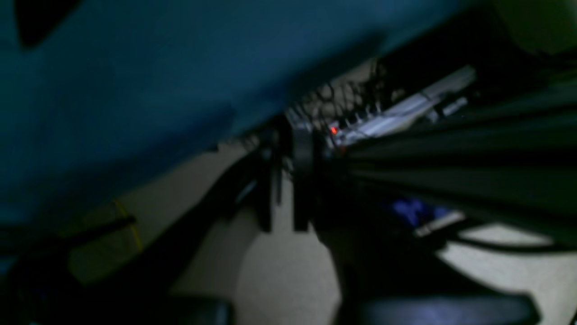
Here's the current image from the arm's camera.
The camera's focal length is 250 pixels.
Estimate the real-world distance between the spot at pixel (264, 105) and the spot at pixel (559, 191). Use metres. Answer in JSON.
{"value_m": 0.176}
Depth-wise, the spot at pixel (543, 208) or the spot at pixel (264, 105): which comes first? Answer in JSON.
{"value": "spot at pixel (543, 208)"}
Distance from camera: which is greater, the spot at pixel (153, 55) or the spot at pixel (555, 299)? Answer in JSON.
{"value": "spot at pixel (555, 299)"}
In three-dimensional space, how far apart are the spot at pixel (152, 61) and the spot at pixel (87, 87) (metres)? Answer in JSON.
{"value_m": 0.052}
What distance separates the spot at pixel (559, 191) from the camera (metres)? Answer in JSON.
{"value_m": 0.104}
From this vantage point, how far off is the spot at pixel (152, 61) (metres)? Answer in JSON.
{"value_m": 0.180}
